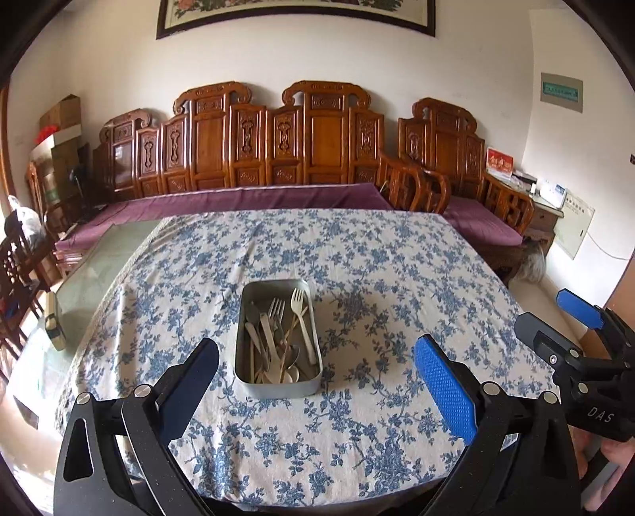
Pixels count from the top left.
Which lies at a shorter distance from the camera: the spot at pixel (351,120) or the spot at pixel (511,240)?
The spot at pixel (511,240).
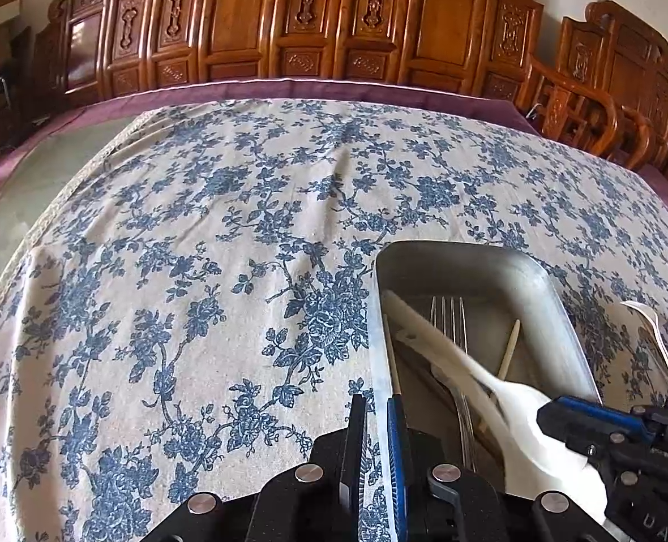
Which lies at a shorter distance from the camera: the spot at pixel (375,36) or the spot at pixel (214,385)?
The spot at pixel (214,385).
